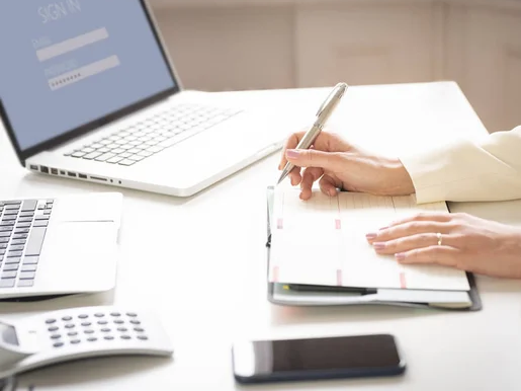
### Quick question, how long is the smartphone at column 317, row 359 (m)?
Estimated 0.13 meters.

